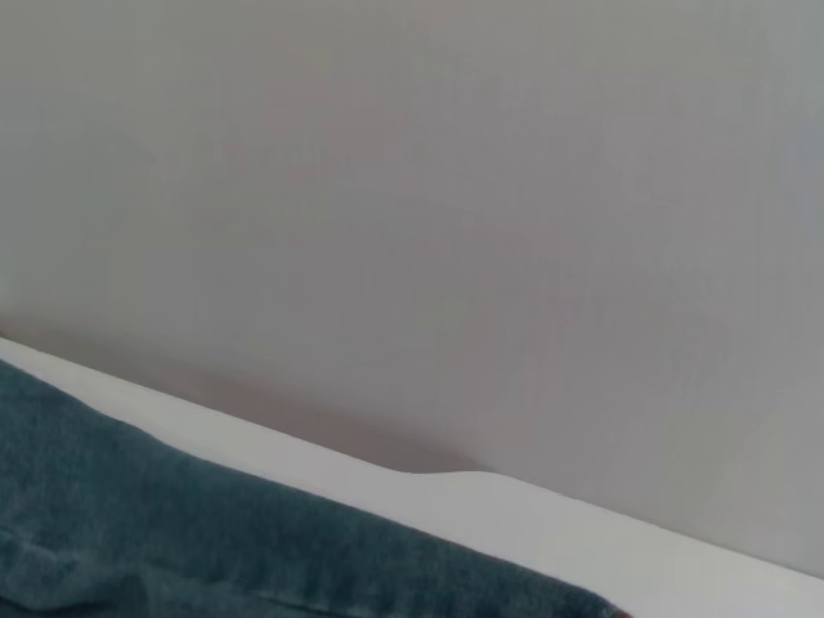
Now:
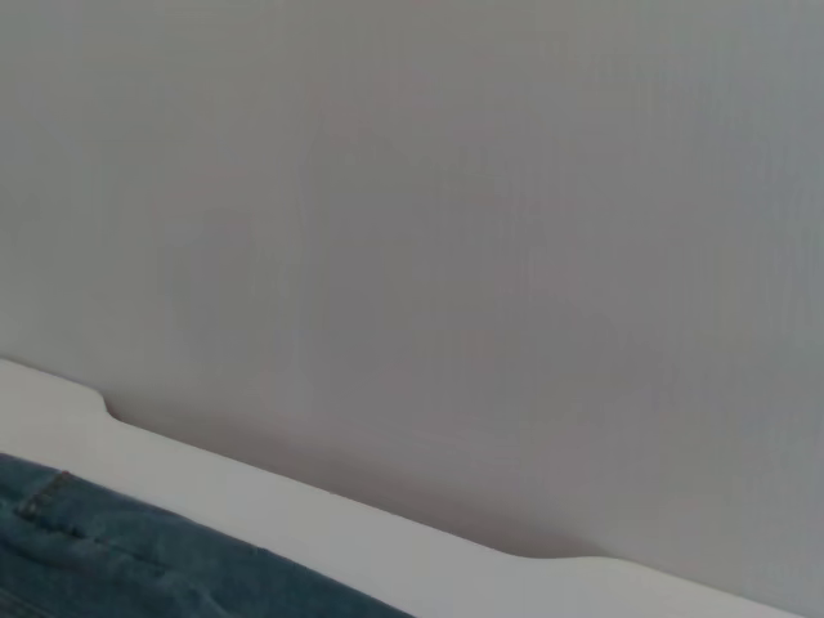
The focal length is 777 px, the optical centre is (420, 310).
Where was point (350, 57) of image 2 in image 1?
out of view
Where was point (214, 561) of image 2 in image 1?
[85, 478]
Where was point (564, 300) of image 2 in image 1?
[442, 222]
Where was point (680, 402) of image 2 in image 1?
[549, 324]
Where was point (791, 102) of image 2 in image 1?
[658, 28]
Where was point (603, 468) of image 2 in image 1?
[477, 386]
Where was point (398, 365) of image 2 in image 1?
[281, 283]
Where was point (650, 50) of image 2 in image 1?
out of view
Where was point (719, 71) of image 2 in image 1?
out of view
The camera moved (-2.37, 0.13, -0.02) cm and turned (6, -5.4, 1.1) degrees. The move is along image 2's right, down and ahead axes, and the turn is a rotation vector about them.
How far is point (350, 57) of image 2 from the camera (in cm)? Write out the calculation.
Match in image 1: out of view, so can't triangulate
Estimated depth ≈ 37.7 cm
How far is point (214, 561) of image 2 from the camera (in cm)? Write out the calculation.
Match in image 1: (85, 478)
Lens distortion: small
With the camera's turn undone = (85, 478) rotated by (-6, 5.4, -1.1) degrees = (165, 564)
Shift in x = 165 - 214 = -49 px
Pixels from centre = 165 - 420 = -255 px
Depth = (focal length · move right - pixels from centre · move ahead) / shift = (777 · (-2.37) - (-255) · (-0.02)) / (-49) = (-1841.49 - 5.1) / (-49) = -1846.59 / (-49) = 37.7 cm
